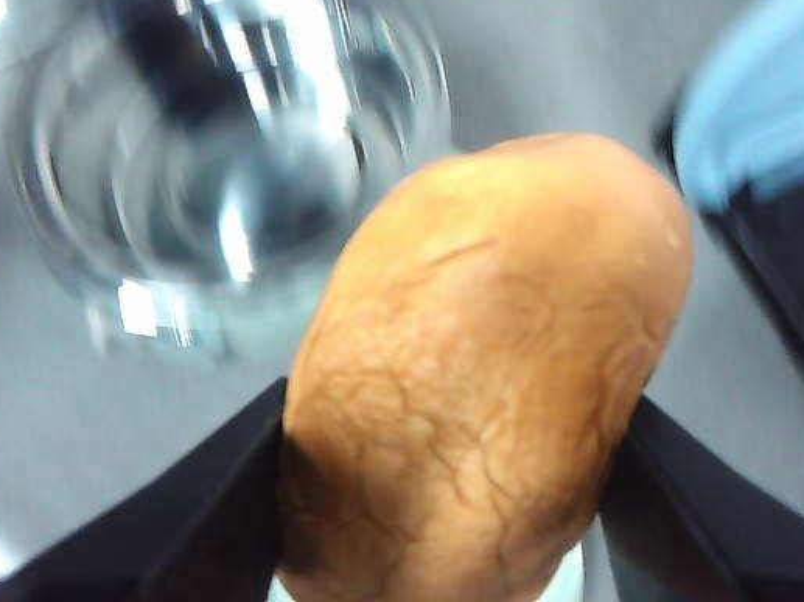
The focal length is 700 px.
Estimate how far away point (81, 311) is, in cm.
47.9
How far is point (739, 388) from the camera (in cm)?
47.3
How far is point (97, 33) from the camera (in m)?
0.419
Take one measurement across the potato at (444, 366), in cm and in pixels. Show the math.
Physical span ≈ 4.2 cm
Edge pixels: (316, 312), (619, 440)
Span in pixels = √((619 - 316)² + (440 - 312)²) = 329 px
